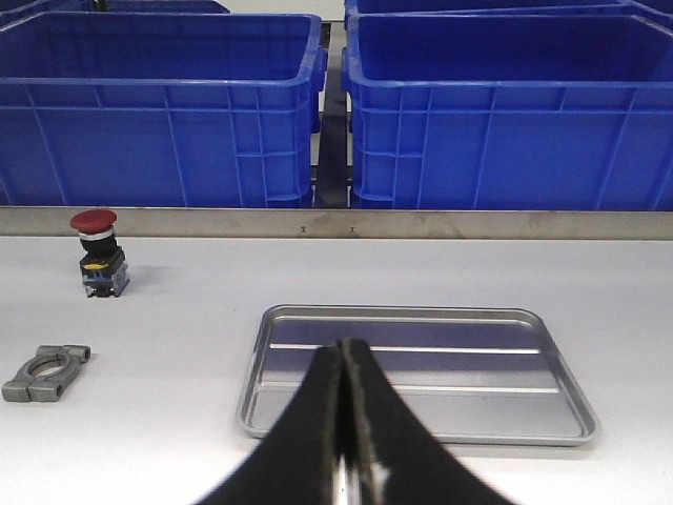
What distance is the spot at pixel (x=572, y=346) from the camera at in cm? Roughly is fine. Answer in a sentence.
Measured from the camera, the spot at pixel (x=572, y=346) is 42 cm away.
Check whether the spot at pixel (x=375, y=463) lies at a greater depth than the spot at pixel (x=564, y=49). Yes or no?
No
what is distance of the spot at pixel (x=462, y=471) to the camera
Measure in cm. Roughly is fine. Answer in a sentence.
Judging by eye, the spot at pixel (x=462, y=471) is 7 cm from the camera.
